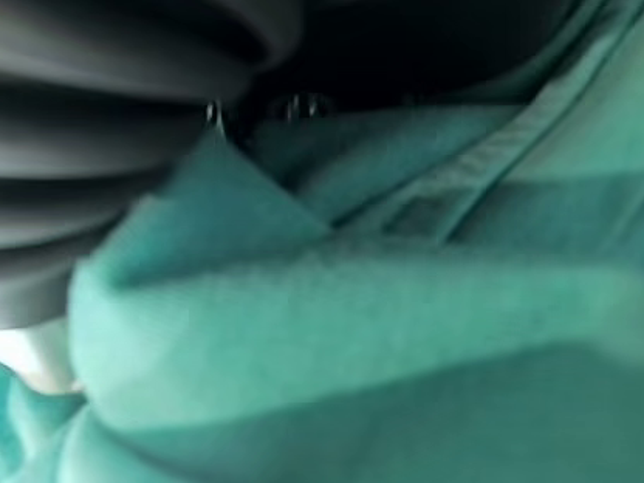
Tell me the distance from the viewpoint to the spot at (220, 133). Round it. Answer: Around 8 cm
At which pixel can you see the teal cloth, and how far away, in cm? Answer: (411, 449), 5 cm
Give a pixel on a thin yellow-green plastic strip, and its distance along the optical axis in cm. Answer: I can't find the thin yellow-green plastic strip in this picture.
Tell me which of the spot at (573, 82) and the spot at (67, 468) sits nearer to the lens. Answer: The spot at (67, 468)
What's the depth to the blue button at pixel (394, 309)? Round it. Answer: There isn't a blue button in this view.
